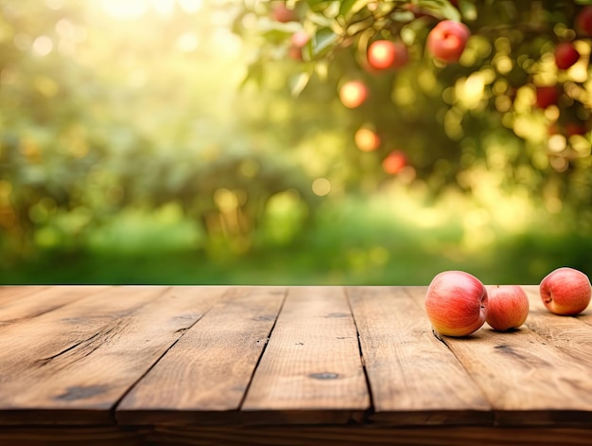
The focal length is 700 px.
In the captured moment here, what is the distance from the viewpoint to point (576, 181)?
3691mm

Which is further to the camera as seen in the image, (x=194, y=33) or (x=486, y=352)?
(x=194, y=33)

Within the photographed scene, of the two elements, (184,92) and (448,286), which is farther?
(184,92)

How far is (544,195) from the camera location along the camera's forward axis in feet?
12.3

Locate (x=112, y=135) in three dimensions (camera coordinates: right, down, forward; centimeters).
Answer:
(-113, -53, 432)

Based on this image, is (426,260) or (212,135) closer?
(212,135)

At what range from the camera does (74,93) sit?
14.9 feet

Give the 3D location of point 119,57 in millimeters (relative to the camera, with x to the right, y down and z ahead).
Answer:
(-1261, -1183, 5035)

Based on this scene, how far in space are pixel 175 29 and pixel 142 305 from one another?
330 centimetres

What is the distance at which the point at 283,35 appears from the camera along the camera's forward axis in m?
1.96

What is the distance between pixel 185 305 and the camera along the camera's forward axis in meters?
1.73

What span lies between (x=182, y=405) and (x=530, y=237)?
4.64 m

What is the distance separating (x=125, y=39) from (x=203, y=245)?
160 centimetres

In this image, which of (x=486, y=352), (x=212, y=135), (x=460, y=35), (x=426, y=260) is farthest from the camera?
(x=426, y=260)

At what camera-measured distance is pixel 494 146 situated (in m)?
4.52

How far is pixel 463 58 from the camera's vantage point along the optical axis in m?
3.57

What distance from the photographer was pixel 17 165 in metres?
4.00

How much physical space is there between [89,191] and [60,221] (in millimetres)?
449

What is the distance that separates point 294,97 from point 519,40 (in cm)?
95

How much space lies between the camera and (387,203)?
539cm

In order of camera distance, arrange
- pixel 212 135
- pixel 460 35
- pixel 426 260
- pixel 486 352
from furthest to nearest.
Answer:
1. pixel 426 260
2. pixel 212 135
3. pixel 460 35
4. pixel 486 352

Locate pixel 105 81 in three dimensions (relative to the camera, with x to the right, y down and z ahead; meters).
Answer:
(-1.28, -0.95, 4.73)

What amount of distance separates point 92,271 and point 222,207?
111 centimetres
